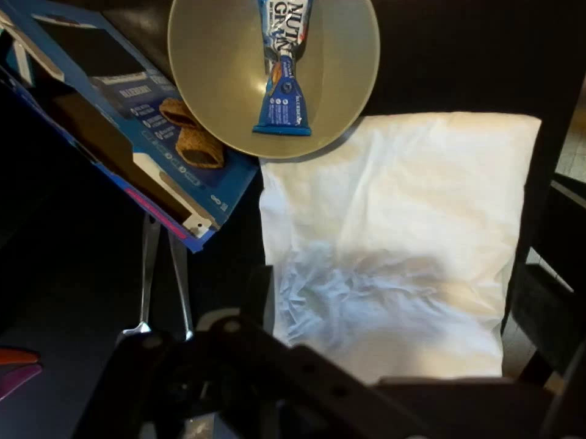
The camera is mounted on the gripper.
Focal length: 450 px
Prompt: Is the blue wrapped bar located at (284, 100) out past 70 cm from the camera? True or false?
Response: False

Prompt: Of the surface at (70, 82) and the grey-green bowl located at (211, 73), which sits deeper in the scene?
Response: The grey-green bowl located at (211, 73)

Prompt: Estimate the depth separation of the surface at (371, 167) relative to the surface at (179, 217). Use cm.
Response: ~11.8 cm

Prompt: What's the depth of the surface at (315, 106) in this frame in cm?
Response: ~39.9 cm

Prompt: Now determine: the surface at (133, 48) or the surface at (82, 303), which is farther from the camera?
Response: The surface at (82, 303)

